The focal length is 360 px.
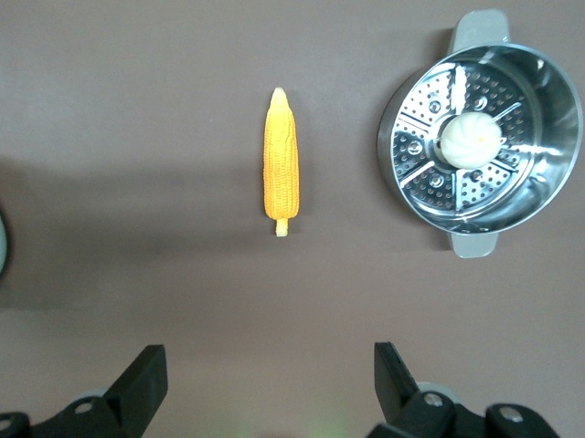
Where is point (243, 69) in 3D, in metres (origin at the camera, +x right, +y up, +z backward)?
(-0.071, 0.210, -0.491)

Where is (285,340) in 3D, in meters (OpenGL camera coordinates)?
(-0.015, -0.206, -0.603)

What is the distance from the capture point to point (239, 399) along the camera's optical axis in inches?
24.97

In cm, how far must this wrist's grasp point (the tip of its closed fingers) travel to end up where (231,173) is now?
39.7

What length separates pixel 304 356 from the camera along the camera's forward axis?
61.1 cm

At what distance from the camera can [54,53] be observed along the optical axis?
485 mm

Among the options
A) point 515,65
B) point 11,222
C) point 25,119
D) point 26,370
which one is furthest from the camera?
point 26,370

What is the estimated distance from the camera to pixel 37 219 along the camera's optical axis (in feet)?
1.796

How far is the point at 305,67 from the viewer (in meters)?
0.489

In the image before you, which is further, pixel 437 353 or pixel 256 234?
pixel 437 353

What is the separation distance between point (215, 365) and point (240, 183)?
1.067 ft

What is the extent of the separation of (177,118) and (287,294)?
0.319 meters

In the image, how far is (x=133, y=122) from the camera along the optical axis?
20.04 inches

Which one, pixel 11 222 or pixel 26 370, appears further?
pixel 26 370

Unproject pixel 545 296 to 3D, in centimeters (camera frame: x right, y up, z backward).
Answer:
(41.5, -12.5, -57.9)

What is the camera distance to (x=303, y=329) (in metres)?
0.598

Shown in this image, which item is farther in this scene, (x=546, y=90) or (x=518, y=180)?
(x=518, y=180)

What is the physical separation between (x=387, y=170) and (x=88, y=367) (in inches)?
23.84

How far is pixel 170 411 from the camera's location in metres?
0.642

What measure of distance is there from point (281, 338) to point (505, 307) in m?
0.377

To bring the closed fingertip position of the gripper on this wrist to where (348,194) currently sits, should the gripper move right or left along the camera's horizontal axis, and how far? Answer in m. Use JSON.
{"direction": "right", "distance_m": 0.093}

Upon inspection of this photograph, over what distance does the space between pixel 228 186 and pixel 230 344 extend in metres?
0.274

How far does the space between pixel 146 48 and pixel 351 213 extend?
373mm

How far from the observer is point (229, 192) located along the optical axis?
0.537 metres

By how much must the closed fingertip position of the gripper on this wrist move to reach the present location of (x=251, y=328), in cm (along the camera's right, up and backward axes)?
(-6.2, -12.4, -43.3)

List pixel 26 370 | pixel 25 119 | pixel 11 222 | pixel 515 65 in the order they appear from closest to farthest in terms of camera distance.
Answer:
pixel 515 65, pixel 25 119, pixel 11 222, pixel 26 370

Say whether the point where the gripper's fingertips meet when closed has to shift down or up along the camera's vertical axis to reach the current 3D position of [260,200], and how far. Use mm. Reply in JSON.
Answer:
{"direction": "up", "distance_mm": 91}
